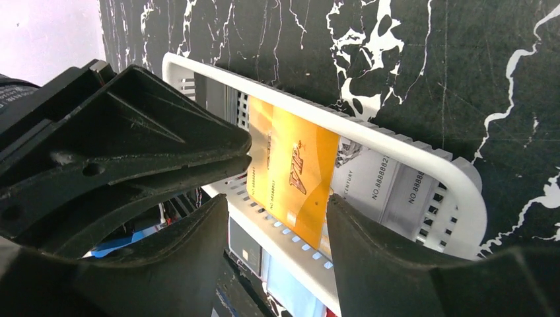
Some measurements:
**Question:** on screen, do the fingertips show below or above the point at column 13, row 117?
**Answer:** below

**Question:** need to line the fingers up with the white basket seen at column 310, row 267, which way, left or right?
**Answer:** right

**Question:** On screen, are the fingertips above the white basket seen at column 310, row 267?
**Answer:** yes

